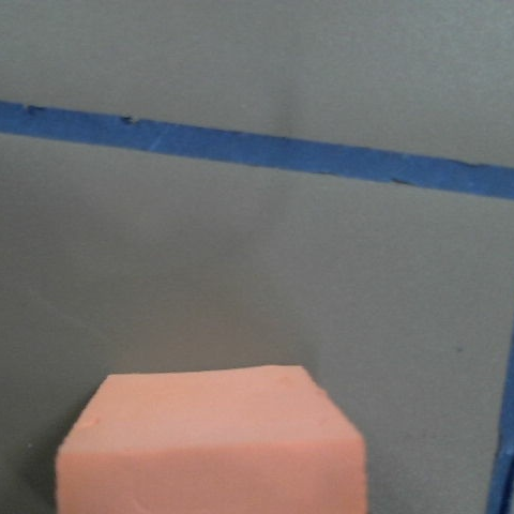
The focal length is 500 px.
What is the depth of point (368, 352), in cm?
15.8
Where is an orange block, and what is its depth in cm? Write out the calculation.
Pixel: (252, 439)
Edge pixels: (65, 440), (362, 440)
Size in pixels = 362 − 65 = 297 px
Actual size ≈ 6.2 cm
Distance = focal length × actual size ÷ size in pixels = 500 × 6.2 ÷ 297 = 10.4 cm
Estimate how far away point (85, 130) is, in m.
0.157
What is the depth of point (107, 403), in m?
0.131
